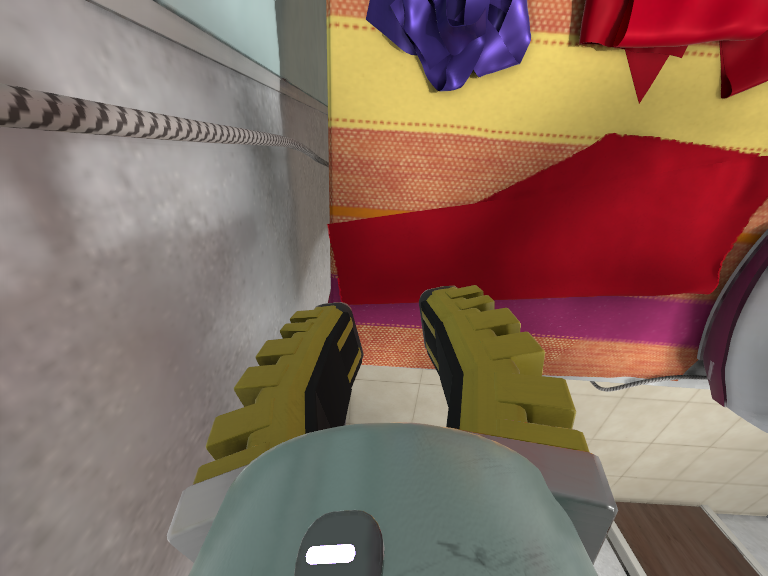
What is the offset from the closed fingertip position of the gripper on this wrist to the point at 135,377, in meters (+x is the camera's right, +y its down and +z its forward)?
(-0.145, 0.030, 0.039)

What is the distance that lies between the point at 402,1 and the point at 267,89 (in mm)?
162

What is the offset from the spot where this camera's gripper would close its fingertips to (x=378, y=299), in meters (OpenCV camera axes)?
(-0.009, -0.008, 0.209)

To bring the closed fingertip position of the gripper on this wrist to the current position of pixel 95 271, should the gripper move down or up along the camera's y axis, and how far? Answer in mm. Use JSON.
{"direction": "up", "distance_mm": 30}

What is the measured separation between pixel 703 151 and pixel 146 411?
0.51 meters

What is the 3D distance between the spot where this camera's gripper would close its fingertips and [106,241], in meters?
0.15

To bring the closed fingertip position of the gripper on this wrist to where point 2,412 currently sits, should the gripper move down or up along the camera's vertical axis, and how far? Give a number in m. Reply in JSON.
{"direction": "down", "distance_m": 0.024}

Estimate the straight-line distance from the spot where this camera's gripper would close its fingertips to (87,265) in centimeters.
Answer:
14.4

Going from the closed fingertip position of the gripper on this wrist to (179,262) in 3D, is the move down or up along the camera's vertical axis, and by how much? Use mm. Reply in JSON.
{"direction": "up", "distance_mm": 39}

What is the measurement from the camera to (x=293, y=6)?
329 millimetres

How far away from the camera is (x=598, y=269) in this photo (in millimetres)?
312

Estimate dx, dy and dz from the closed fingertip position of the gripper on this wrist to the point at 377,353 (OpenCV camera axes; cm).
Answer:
(-1.2, 7.2, 27.0)

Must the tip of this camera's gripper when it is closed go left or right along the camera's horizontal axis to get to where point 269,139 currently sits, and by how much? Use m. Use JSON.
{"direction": "left", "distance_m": 0.060}

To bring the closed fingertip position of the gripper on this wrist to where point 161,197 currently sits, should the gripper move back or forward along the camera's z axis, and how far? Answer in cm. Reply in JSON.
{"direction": "forward", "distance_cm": 4.7}

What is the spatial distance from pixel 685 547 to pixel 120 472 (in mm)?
3276

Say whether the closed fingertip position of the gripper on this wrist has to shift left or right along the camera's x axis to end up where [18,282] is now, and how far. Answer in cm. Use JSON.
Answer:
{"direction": "left", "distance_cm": 14.0}

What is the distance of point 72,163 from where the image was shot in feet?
0.38

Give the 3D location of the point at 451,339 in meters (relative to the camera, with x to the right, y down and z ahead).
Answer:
(0.022, 0.017, 0.087)

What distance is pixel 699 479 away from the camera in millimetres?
1936

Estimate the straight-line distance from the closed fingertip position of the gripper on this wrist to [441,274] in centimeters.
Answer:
21.7
